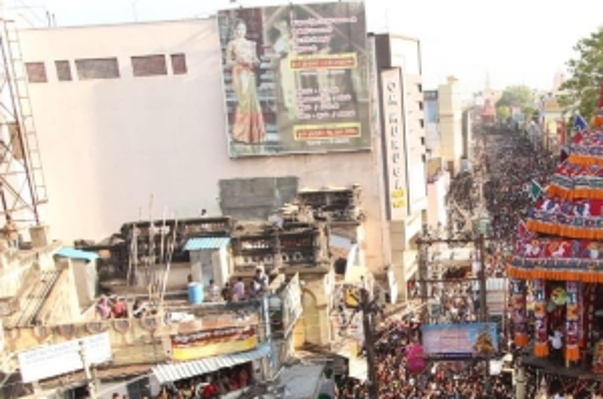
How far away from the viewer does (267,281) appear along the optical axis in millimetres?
24354

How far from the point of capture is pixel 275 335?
22.3m

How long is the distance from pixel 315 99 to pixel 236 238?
1248cm

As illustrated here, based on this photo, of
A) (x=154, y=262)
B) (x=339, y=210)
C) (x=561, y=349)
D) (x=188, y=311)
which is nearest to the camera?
(x=561, y=349)

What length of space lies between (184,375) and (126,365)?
63.8 inches

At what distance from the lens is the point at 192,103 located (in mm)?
41070

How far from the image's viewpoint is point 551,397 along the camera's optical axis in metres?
16.8

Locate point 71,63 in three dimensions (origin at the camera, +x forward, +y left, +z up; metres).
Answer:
(42.07, 11.16, 6.59)

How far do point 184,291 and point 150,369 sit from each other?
648cm

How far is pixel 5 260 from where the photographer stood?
74.5 feet

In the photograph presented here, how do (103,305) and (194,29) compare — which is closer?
(103,305)

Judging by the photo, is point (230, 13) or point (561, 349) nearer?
point (561, 349)

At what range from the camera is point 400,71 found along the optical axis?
42.1m

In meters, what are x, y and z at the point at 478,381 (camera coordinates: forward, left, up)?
(22.44, -5.18, -5.35)

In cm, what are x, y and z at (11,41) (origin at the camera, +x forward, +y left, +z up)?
(4166, 1380, 749)

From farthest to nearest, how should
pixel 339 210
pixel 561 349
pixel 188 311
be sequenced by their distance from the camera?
pixel 339 210
pixel 188 311
pixel 561 349

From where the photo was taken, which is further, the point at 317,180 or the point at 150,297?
the point at 317,180

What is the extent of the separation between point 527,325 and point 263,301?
23.6ft

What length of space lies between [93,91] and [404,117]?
1572 centimetres

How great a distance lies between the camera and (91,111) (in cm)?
4222

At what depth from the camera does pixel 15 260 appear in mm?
23088

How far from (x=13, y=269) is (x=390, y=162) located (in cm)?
2166

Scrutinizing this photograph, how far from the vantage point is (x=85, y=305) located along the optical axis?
26.6 metres
